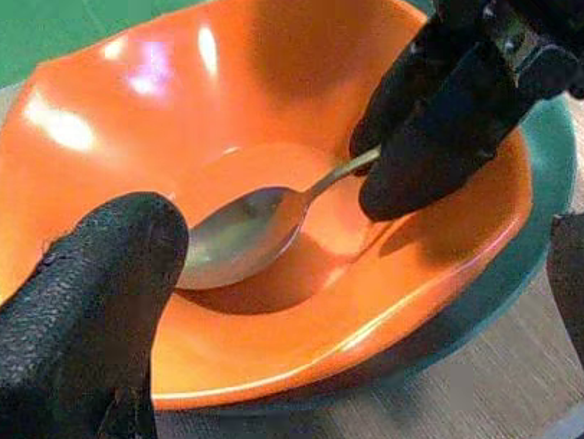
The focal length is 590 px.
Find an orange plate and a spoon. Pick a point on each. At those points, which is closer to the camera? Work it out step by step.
Orange plate: pixel (227, 97), depth: about 27.3 cm
Spoon: pixel (246, 233), depth: about 22.3 cm
Comparison: 22.3 < 27.3
Closer: spoon
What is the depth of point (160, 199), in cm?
9.1
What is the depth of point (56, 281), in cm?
6.8
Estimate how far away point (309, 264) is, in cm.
22.5
